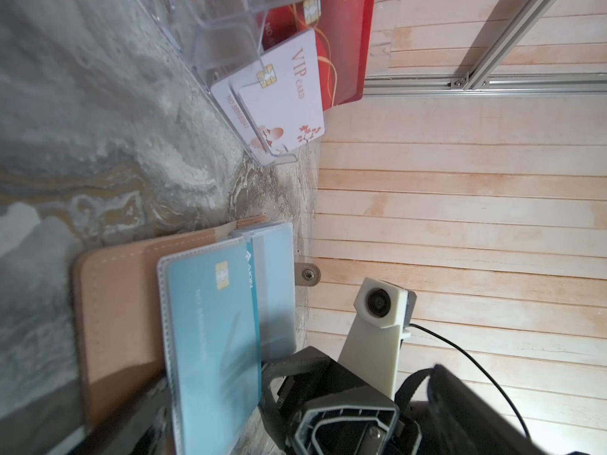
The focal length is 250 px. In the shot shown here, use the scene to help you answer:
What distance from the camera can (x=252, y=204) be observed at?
7.75 inches

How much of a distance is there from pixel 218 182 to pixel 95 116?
0.238 feet

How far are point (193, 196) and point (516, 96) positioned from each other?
0.88 meters

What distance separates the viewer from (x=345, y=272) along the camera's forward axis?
731 mm

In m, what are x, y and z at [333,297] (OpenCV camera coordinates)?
(0.084, 0.191, 0.732)

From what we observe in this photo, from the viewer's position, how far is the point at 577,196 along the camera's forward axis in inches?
26.08

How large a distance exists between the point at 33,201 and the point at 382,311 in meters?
0.20

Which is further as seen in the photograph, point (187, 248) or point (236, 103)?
point (236, 103)

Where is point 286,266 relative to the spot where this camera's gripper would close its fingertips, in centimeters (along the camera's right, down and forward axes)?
(-1.0, -2.9, 7.9)

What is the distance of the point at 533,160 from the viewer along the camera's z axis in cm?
67.6

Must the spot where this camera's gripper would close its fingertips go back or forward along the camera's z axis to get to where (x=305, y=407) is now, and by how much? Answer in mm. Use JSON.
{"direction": "forward", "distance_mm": 33}

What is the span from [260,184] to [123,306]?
0.15m

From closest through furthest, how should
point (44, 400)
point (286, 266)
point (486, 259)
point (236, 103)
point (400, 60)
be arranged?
1. point (44, 400)
2. point (236, 103)
3. point (286, 266)
4. point (400, 60)
5. point (486, 259)

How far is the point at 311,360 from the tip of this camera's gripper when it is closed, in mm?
102

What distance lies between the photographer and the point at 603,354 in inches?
25.56

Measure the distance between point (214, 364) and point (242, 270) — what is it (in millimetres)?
41

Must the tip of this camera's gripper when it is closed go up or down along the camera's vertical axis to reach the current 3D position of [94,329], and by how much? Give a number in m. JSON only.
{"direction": "up", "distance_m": 0.027}

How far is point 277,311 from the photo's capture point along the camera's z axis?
0.17m

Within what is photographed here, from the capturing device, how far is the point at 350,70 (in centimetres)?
16.9

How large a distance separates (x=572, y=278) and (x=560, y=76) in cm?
47.0

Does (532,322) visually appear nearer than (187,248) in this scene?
No

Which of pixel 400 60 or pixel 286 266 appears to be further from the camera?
pixel 400 60

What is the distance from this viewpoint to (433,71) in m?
0.67

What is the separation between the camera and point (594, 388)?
650mm

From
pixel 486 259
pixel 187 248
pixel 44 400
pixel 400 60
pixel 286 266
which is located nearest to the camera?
pixel 44 400

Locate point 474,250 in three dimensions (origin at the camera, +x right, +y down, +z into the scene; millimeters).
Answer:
(461, 59, 693)

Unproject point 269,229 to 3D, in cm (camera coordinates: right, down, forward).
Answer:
(-2.1, 0.1, 15.6)
